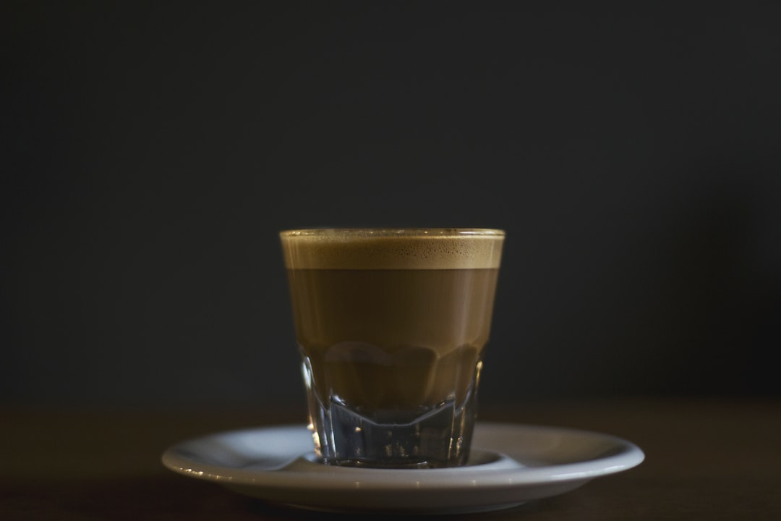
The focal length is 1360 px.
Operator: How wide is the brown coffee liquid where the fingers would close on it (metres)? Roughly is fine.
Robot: 0.07
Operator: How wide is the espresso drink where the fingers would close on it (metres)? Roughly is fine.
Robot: 0.08
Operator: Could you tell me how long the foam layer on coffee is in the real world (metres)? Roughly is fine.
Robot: 0.07
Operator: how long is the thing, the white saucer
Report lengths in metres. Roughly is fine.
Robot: 0.14
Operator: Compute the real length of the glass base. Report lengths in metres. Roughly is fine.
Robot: 0.06
